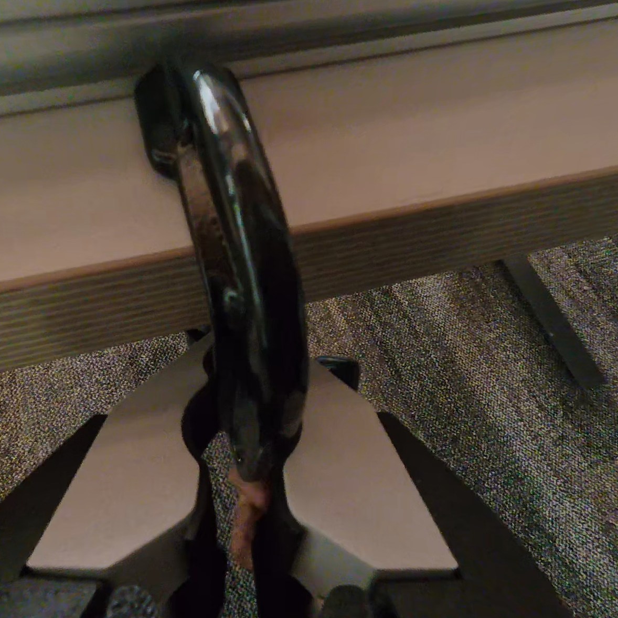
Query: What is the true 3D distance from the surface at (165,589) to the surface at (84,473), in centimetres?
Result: 2.6
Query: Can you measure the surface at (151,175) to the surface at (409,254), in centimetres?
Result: 6.7
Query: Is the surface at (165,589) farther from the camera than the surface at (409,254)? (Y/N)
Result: N
